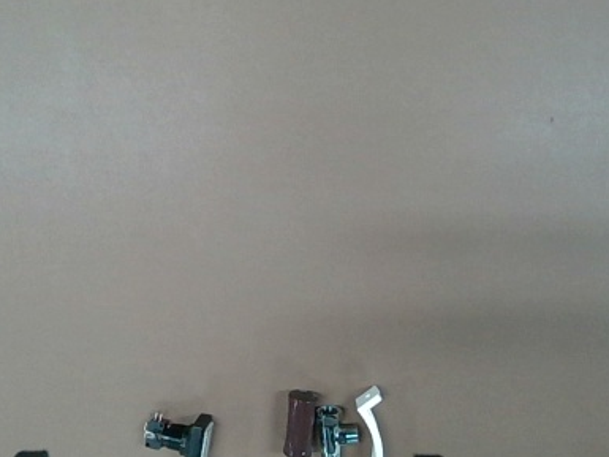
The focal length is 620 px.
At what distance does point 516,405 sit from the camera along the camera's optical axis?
2.025 ft

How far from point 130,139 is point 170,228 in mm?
90

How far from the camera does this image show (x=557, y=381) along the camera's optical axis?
0.62 m

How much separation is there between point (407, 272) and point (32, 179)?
36.7 cm

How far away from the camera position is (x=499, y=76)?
58.5 cm

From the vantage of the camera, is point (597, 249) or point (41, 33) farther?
point (597, 249)

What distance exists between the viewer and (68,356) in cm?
58.3

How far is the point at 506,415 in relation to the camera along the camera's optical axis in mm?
617

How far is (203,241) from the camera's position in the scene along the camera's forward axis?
0.58m

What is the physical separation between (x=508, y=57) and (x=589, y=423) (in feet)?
1.21

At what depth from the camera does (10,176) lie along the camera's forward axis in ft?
1.85

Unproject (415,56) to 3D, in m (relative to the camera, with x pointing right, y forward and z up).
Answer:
(0.101, 0.578, 0.158)

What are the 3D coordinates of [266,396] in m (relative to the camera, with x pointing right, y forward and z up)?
(-0.038, 0.600, -0.166)

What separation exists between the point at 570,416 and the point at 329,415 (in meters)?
0.24

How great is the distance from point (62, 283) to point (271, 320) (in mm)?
205

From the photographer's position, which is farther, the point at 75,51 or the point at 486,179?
the point at 486,179

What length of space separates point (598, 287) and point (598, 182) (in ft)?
0.33

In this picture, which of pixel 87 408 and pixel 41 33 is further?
pixel 87 408

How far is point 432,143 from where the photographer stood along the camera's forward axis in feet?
1.93

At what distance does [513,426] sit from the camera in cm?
61.9

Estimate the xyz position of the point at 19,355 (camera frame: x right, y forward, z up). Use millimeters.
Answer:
(-280, 580, -124)
